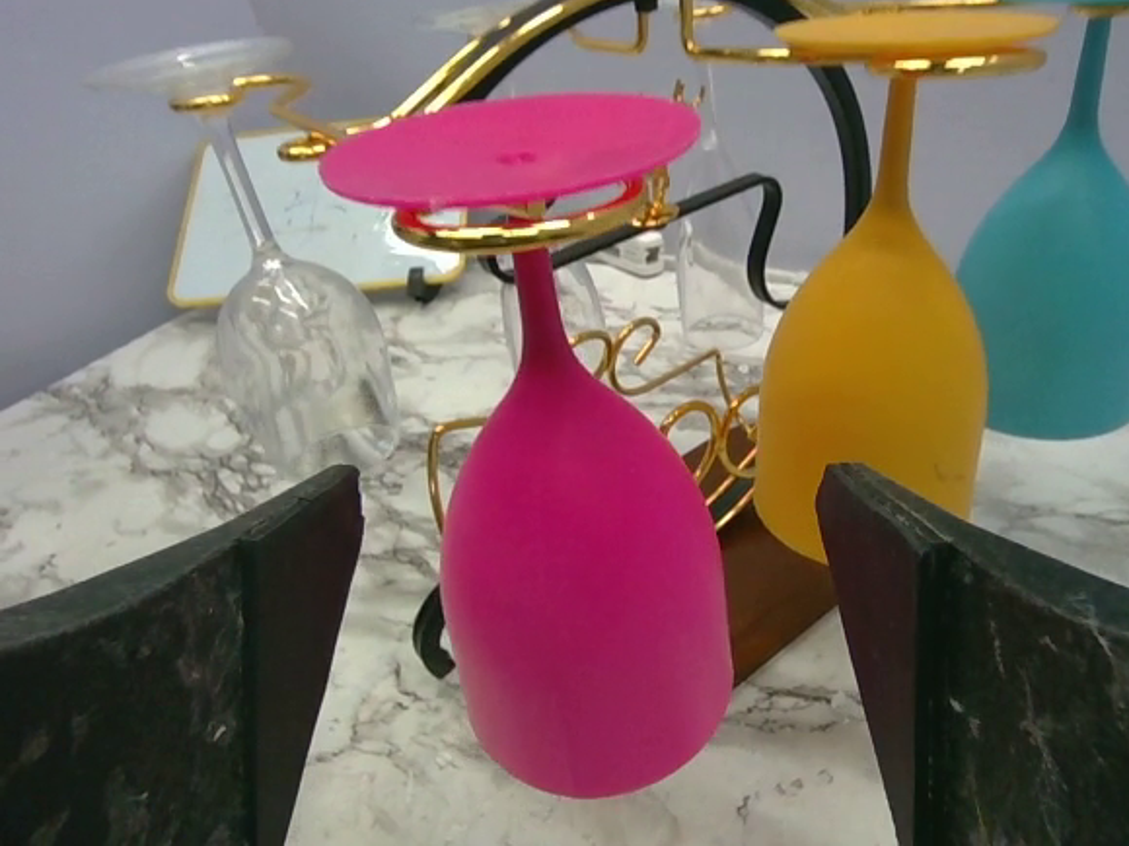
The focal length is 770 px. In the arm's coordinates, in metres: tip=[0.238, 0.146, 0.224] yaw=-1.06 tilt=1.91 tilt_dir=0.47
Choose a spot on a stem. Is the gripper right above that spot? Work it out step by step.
Stem: pixel (1083, 115)
Going straight down, the gripper lands at: (633, 715)
Error right in the picture: about 0.181 m
Error up in the picture: about 0.169 m
Picture right, in the arm's axes = (cos(yaw), sin(yaw)) = (cos(-1.06), sin(-1.06)) = (0.489, -0.872)
Picture up, in the arm's axes = (-sin(yaw), cos(yaw)) = (0.872, 0.489)
Move = error right * picture right + error up * picture up = 0.181 * (0.489, -0.872) + 0.169 * (0.872, 0.489) = (0.236, -0.075) m
Target = tip + move = (0.238, 0.146) + (0.236, -0.075) = (0.474, 0.071) m
Length of the move = sqrt(0.236^2 + (-0.075)^2) = 0.248 m
Lined up (within 0.02 m)? 0.248 >= 0.02, so no
